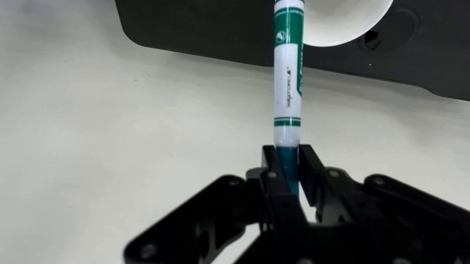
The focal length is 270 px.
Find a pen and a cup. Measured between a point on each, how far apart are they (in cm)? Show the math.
Pen: at (288, 141), depth ≈ 16.8 cm
Cup: at (338, 19), depth ≈ 24.8 cm
Offset across the image ≈ 12.6 cm
Depth offset = 24.8 − 16.8 = 8.0 cm
Total distance = √(offset across the image² + depth offset²) = √(12.6² + 8.0²) = 14.9 cm
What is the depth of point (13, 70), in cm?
49.0
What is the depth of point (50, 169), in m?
0.417
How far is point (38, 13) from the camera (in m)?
0.553
